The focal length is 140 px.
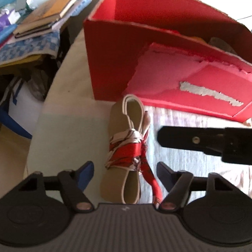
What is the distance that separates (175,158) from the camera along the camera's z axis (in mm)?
190

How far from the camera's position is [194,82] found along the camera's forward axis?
149 mm

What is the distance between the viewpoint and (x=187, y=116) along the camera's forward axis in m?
0.216

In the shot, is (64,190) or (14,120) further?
(14,120)

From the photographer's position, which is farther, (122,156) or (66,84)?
(66,84)

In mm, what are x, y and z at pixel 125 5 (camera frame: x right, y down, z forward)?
(-2, -237, 211)

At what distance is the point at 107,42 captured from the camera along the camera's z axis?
0.374ft

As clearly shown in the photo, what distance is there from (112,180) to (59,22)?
16.24 inches

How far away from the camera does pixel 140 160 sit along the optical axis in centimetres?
14.4

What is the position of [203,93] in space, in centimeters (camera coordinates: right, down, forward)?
(10.0, -4.2, 16.6)

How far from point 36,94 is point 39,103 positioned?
0.069m

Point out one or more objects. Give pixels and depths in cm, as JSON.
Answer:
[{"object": "torn red cardboard box", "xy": [180, 64], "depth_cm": 12.7}, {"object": "cluttered side table", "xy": [32, 46], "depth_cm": 27.8}]

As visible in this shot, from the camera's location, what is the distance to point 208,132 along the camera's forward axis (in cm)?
8.9

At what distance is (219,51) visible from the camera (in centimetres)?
10.1

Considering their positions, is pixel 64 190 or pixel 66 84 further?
pixel 66 84

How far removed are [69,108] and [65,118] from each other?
1.8 cm

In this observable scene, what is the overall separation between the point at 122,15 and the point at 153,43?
7.94 inches

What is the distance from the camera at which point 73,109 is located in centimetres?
20.4
